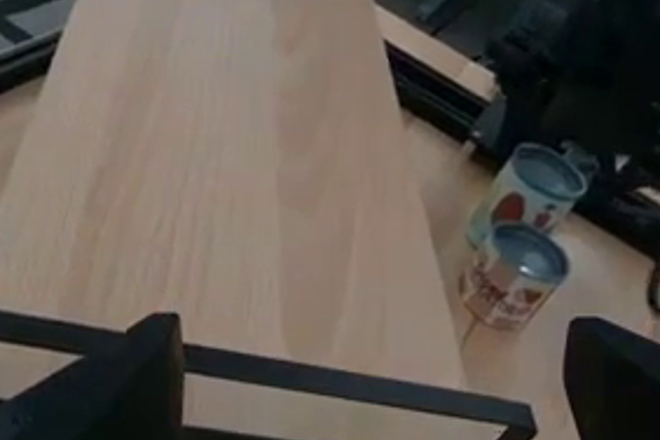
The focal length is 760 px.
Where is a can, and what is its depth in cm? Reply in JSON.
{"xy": [513, 275], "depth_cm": 54.4}
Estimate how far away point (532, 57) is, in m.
0.554
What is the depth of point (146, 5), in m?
0.450
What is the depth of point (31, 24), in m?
2.181
